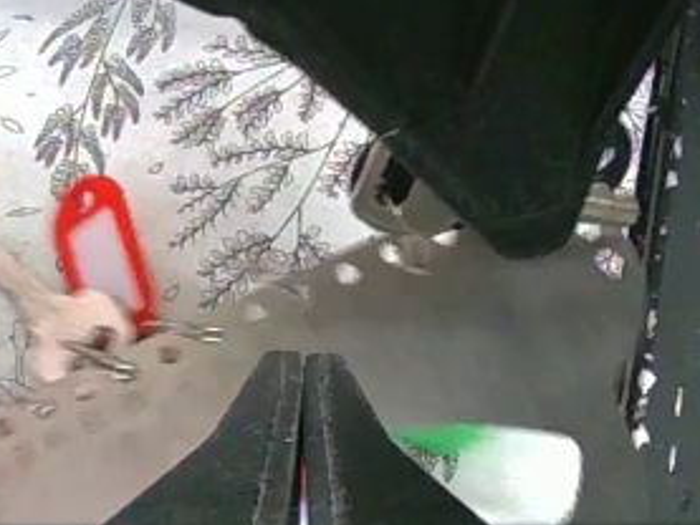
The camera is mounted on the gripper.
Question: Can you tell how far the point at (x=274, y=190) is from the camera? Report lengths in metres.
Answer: The point at (x=274, y=190) sits about 0.281 m away.

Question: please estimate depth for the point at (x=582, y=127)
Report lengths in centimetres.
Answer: 16.4 cm or so.

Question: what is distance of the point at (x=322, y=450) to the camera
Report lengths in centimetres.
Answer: Around 10.4 cm.

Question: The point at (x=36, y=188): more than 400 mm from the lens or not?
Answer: no

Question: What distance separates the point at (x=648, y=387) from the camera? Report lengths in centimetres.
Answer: It's 25.3 cm away.

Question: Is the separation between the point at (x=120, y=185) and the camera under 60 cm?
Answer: yes

